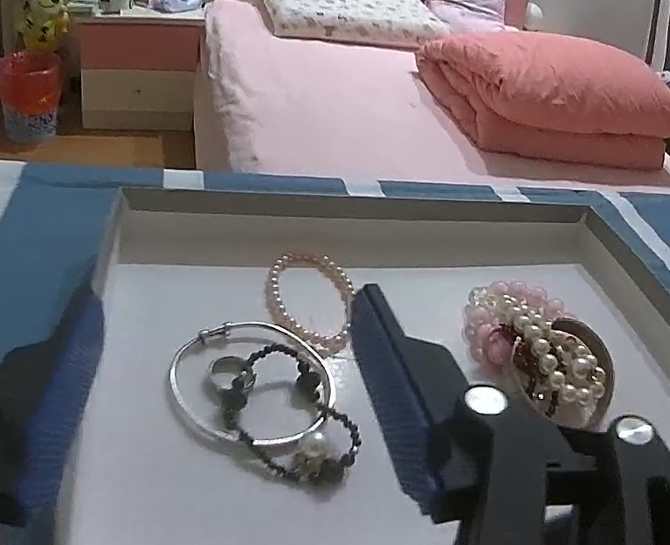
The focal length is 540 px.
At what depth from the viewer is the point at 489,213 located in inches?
13.45

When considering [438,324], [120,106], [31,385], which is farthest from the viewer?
[120,106]

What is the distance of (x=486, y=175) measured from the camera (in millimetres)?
1150

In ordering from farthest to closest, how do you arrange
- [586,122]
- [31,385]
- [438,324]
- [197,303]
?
[586,122] > [438,324] > [197,303] > [31,385]

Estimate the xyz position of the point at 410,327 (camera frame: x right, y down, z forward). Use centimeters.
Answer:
(4.0, 3.0, 28.4)

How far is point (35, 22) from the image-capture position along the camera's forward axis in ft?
5.161

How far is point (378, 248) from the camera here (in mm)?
321

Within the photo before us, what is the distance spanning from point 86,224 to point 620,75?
1.385 metres

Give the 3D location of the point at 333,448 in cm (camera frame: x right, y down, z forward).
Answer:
(0.2, 7.3, 21.5)

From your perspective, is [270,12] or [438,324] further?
[270,12]

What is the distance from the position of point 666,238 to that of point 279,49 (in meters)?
1.350

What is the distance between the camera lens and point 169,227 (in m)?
0.284

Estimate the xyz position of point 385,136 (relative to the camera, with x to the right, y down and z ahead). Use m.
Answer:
(0.120, -0.304, 1.199)

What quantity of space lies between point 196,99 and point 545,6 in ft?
5.934

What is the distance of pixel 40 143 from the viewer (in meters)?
1.663

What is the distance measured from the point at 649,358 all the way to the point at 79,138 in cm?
190.3

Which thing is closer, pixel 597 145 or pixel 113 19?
pixel 597 145

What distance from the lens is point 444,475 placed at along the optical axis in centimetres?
7.7

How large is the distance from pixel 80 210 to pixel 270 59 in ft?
4.183

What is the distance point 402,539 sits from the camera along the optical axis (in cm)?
19.0

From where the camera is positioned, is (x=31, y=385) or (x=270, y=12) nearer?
(x=31, y=385)

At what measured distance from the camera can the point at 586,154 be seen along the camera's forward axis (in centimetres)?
126.4

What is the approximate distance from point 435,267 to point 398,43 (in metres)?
1.599
